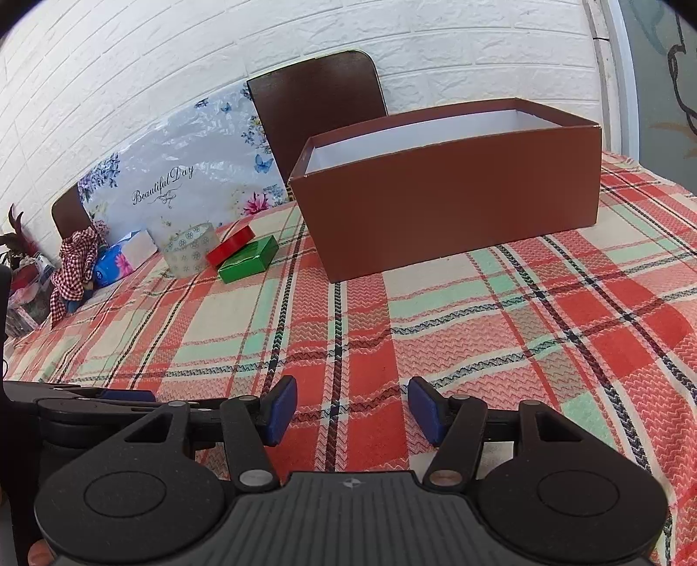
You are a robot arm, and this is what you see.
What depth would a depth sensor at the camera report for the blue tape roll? I don't see any blue tape roll in this image.
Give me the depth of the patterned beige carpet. I can't spot any patterned beige carpet.
Which object lies further away from the lens, point (x=329, y=211) or point (x=125, y=278)? Point (x=125, y=278).
Give a pixel on a shoebox, and its distance along the optical axis in mm. (x=458, y=209), 243 mm
Give the pixel coordinates of a green box. (x=248, y=258)
Can you tell me whether point (x=261, y=528) or point (x=436, y=384) is closer to the camera? Point (x=261, y=528).
